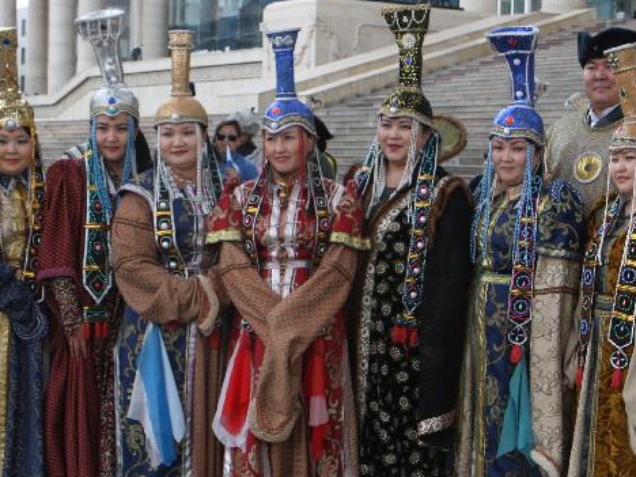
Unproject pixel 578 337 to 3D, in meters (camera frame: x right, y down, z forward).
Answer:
(1.00, 0.38, 4.87)

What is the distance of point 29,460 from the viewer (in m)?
5.15

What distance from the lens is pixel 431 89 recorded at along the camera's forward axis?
1868 centimetres

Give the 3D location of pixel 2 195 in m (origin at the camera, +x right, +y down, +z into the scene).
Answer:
(-1.32, -0.18, 5.30)

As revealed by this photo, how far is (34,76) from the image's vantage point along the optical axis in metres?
45.9

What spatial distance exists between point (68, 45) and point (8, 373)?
124 feet

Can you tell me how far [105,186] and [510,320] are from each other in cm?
176

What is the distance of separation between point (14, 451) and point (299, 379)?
4.00ft

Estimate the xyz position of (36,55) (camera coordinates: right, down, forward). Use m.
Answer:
(-10.22, -6.65, 45.81)

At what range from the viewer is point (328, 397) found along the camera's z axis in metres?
4.99

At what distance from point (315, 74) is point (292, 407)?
16089 mm

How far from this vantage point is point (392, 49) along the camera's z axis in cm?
2204

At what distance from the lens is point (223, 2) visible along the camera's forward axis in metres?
40.7

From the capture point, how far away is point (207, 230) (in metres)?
5.19

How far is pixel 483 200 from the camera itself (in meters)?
5.08

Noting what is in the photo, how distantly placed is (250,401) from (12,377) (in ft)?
3.36

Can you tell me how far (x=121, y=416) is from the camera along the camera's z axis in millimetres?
5150

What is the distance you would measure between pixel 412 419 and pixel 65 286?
1.50 metres
